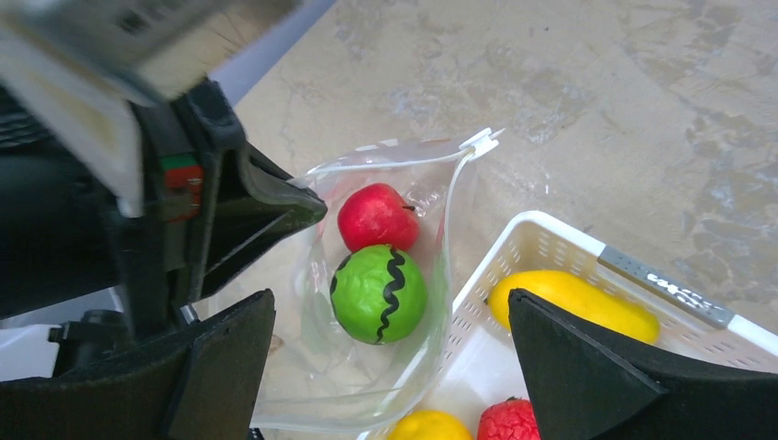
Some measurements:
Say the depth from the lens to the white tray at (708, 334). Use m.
The depth is 0.257 m.
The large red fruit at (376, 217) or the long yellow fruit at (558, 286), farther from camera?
It would be the large red fruit.
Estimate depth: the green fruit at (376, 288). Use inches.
I'd say 12.1 in.
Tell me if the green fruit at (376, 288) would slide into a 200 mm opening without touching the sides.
yep
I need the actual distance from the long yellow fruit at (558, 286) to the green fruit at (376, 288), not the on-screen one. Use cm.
I'd say 13.8 cm.
